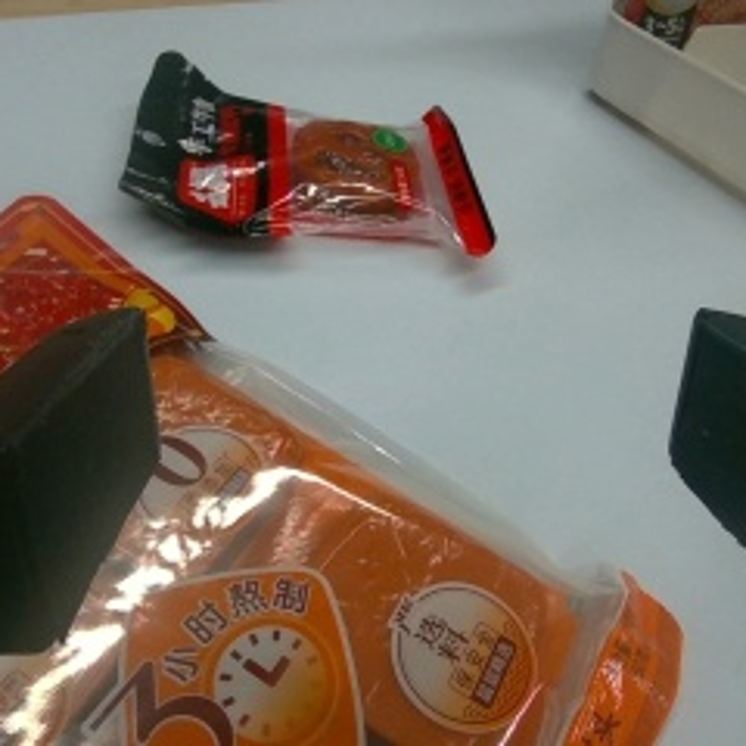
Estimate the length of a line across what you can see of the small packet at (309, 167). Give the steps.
Real size ~ 15.3 cm
Edges: (133, 130), (483, 205)
Apparent size = sqrt((483 - 133)**2 + (205 - 130)**2) = 358 px
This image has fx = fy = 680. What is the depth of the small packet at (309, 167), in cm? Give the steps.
Distance from the camera = focal length * real size / apparent size = 680 * 15.3 / 358 = 29.1 cm
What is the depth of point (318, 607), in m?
0.161
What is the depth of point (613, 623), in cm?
18.4
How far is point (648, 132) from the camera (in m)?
0.426
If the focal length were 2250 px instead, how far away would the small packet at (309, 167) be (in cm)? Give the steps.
Distance from the camera = focal length * real size / apparent size = 2250 * 15.3 / 358 = 96.2 cm
